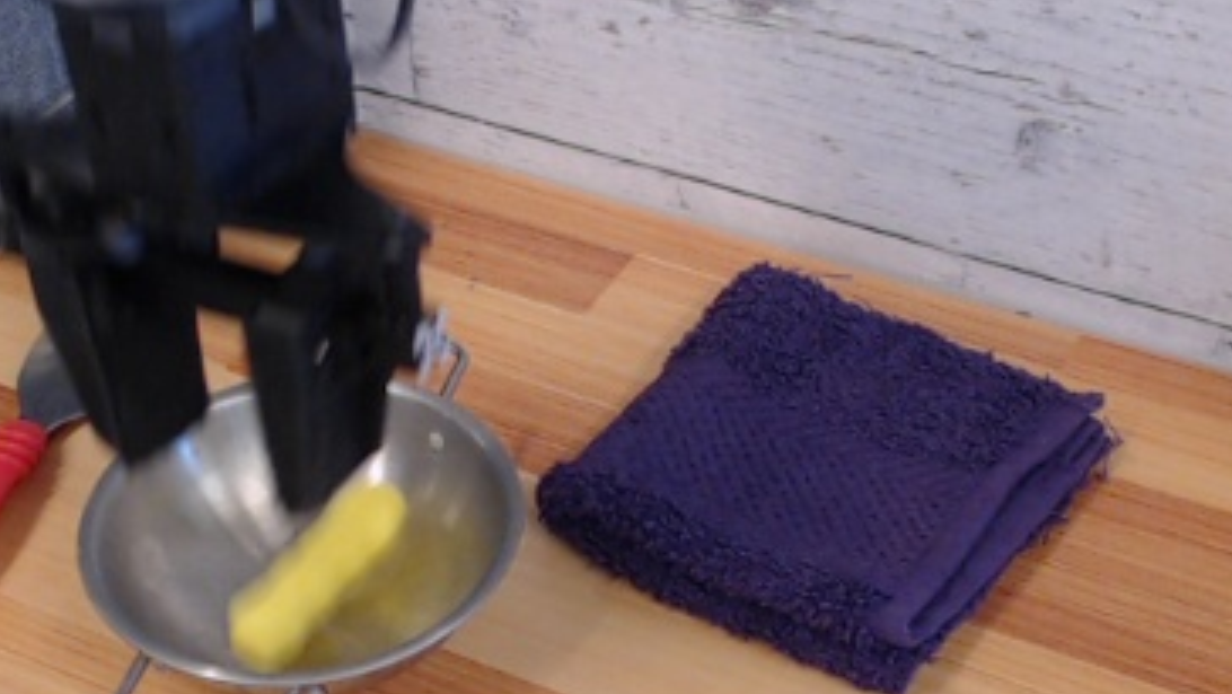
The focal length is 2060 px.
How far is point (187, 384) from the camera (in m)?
0.425
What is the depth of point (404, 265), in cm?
36.0
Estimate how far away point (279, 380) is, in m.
0.373
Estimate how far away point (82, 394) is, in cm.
40.9
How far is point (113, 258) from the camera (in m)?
0.393
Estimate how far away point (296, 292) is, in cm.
36.8
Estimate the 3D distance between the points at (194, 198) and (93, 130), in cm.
2.3
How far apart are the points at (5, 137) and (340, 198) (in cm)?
7.4
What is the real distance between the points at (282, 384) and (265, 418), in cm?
1.1
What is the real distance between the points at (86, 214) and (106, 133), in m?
0.030
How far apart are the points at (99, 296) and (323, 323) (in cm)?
5.4
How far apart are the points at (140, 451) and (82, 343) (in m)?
0.029
